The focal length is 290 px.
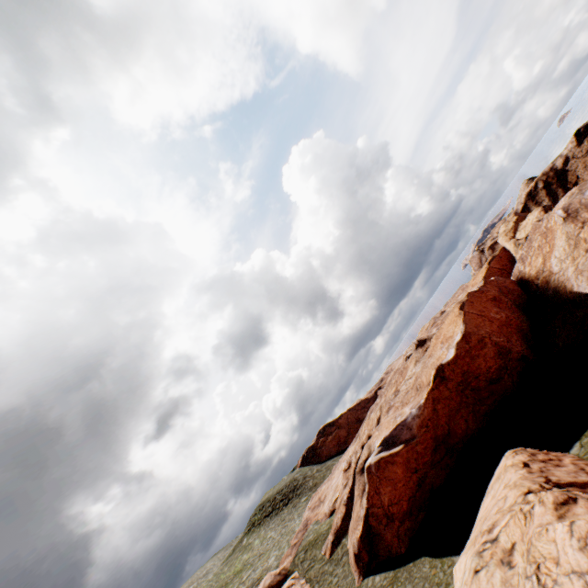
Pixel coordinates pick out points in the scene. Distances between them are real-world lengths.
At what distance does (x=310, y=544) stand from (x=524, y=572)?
1112 inches

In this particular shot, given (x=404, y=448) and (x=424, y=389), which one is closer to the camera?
(x=404, y=448)

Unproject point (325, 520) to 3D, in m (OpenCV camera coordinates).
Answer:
(3.81, 27.25, 35.38)

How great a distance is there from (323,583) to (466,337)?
2552 cm

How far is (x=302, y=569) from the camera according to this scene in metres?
29.7

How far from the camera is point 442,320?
66.1 metres

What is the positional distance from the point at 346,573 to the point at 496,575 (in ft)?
60.1

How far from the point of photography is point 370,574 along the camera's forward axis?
2227 centimetres

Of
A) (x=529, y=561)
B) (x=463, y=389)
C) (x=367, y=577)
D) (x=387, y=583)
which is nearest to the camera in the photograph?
(x=529, y=561)

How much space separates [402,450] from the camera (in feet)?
80.3

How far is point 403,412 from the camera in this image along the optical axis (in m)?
27.8

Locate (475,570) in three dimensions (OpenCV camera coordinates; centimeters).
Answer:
(763, 1161, 1236)

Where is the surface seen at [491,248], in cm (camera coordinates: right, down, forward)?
(4731, -1087, 7025)

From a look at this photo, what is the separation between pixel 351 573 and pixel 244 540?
4120 cm

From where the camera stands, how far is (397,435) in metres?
25.9

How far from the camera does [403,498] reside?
76.1 ft

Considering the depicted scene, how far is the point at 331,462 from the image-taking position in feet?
199

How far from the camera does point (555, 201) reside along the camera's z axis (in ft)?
191

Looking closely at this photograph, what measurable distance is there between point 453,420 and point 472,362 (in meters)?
5.74

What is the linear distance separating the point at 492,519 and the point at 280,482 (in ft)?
212

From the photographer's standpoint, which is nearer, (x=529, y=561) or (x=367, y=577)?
(x=529, y=561)

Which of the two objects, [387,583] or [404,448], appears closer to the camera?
[387,583]

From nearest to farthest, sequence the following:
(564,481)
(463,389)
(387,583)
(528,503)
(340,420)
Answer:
(528,503) < (564,481) < (387,583) < (463,389) < (340,420)
